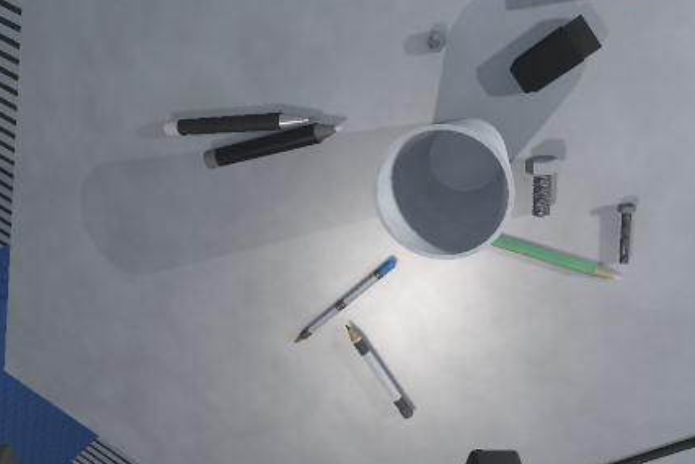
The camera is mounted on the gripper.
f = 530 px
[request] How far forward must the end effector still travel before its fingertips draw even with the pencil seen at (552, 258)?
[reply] Roughly 23.2 centimetres ahead of the tips.
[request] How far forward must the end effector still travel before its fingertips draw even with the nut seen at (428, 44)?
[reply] Roughly 30.8 centimetres ahead of the tips.
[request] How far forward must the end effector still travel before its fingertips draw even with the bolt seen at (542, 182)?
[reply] Roughly 24.7 centimetres ahead of the tips.
